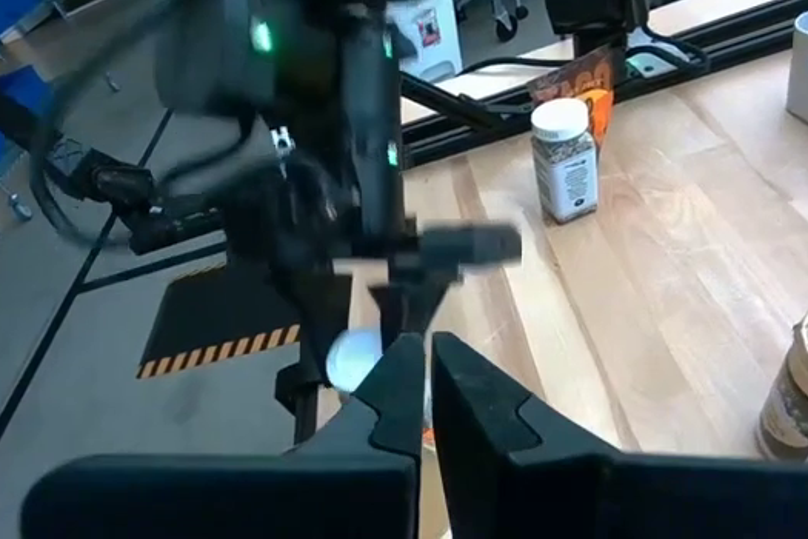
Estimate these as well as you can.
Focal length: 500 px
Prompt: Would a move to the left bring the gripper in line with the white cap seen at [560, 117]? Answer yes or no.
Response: no

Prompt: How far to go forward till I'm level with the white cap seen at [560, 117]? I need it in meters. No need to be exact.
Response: The remaining forward travel before the fingers are even with the white cap seen at [560, 117] is 0.33 meters.

